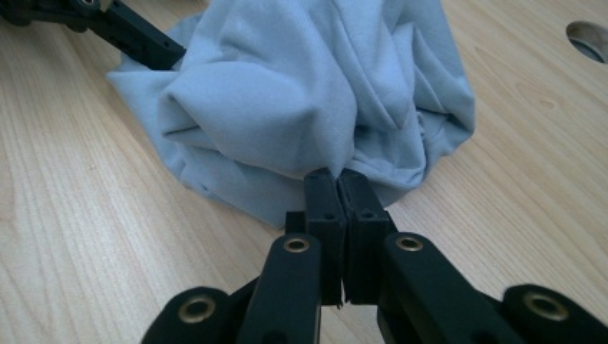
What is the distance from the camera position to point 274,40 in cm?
9.4

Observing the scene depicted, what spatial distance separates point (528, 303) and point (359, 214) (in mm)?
37

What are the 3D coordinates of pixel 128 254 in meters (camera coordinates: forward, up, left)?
(0.134, -0.036, 0.076)

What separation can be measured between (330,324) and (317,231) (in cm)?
7.5

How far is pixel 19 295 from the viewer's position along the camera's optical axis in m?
0.122

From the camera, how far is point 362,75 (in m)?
0.092

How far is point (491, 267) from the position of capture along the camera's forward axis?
0.153m

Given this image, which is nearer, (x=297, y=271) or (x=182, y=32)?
(x=297, y=271)

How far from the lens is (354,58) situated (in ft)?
0.301

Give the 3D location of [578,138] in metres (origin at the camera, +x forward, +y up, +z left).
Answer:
(0.200, 0.022, -0.178)

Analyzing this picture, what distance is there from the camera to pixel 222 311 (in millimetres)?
55

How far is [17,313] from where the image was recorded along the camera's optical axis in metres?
0.120

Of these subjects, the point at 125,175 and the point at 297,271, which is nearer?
the point at 297,271

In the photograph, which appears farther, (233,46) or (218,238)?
(218,238)

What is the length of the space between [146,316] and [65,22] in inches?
5.36

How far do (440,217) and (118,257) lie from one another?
154 millimetres

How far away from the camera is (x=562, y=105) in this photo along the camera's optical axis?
0.212 metres

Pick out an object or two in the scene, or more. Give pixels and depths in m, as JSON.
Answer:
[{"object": "cloth", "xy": [309, 92], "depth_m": 0.088}]
